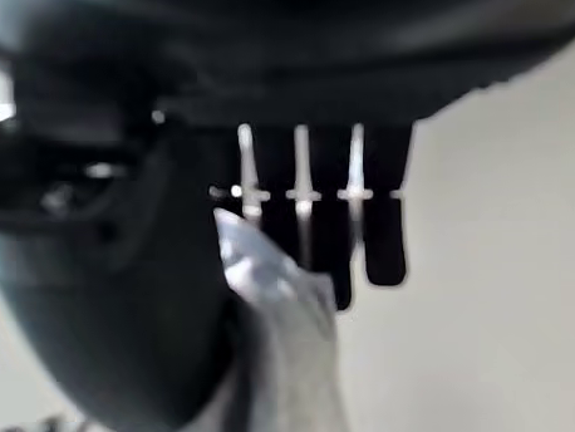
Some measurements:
Distance of the point at (x=323, y=153) from the lens?
(a) 0.174 m
(b) 0.112 m
b
Camera-to-point at (x=224, y=231) range?
(a) 0.055 m
(b) 0.029 m
(c) 0.191 m
(d) 0.102 m
d
Give me the difference in range between the point at (x=525, y=317) and the point at (x=280, y=353), the first being farther.
(a) 0.217 m
(b) 0.427 m
b
What is the distance between the camera and the point at (x=163, y=273)?
(a) 0.067 m
(b) 0.038 m
(c) 0.203 m
(d) 0.116 m
a
quick q: the point at (x=429, y=347) farther from cam than the point at (x=206, y=195)?
(a) Yes
(b) No
a
